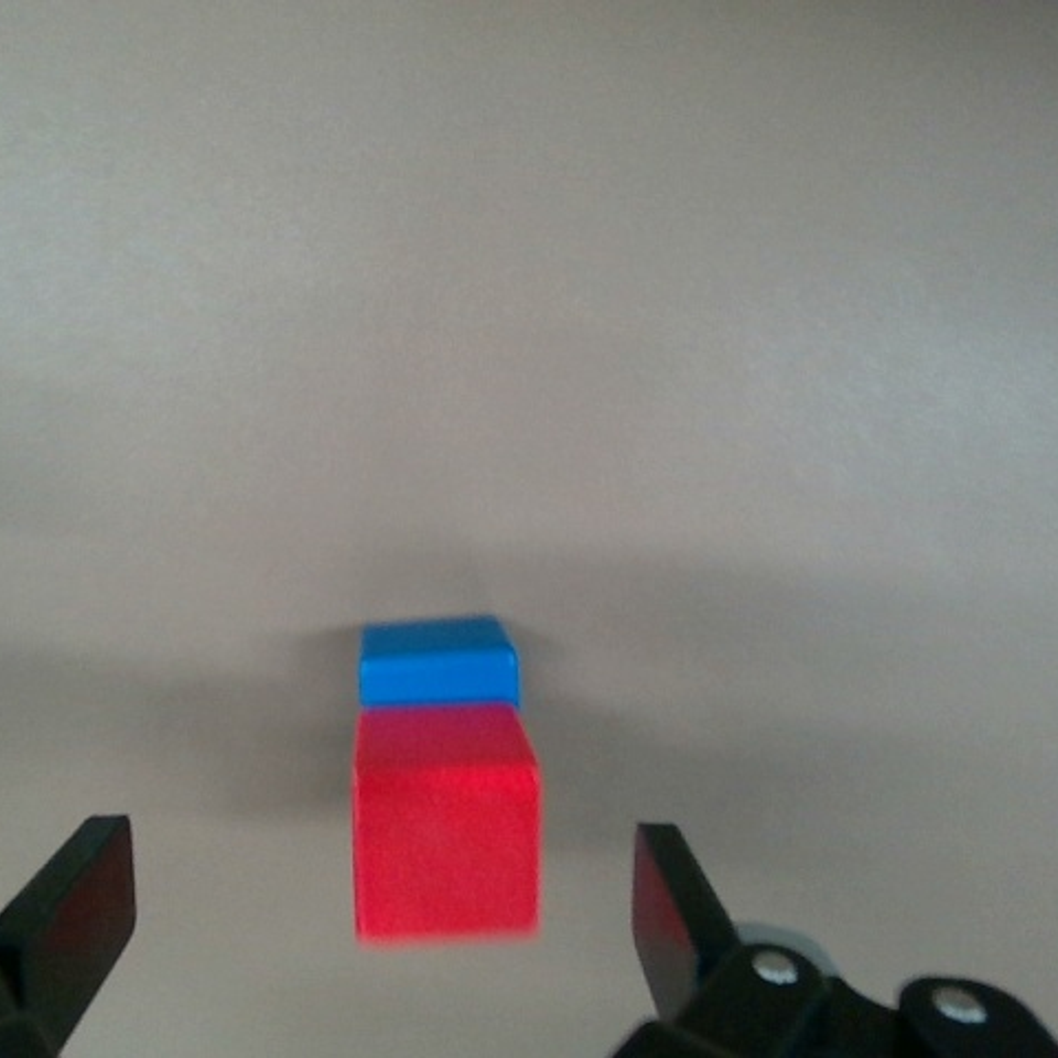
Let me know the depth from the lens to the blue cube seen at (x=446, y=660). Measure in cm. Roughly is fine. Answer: 26
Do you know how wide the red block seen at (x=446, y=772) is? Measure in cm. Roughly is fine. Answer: 5
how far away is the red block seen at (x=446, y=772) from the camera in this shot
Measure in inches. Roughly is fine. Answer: 8
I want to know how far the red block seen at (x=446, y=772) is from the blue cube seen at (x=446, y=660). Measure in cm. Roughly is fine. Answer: 5
